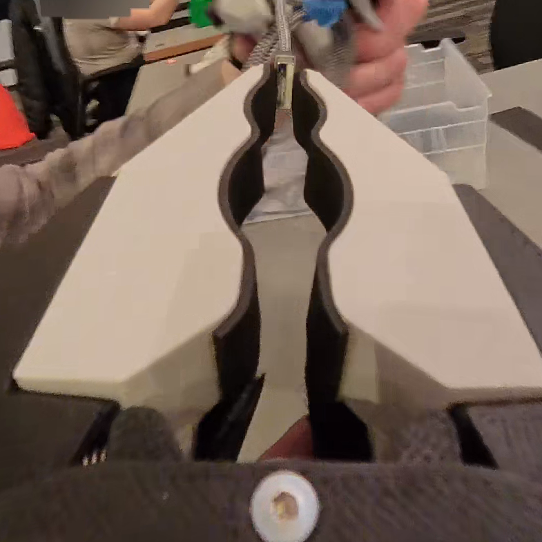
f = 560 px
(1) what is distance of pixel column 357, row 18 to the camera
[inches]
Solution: 10.9in.
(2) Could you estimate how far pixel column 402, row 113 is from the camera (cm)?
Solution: 48.4cm.
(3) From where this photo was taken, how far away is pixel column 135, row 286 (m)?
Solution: 0.079m.
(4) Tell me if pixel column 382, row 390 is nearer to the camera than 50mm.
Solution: No.
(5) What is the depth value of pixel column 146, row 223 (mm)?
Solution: 87mm.
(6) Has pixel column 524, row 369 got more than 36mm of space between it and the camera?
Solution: Yes.
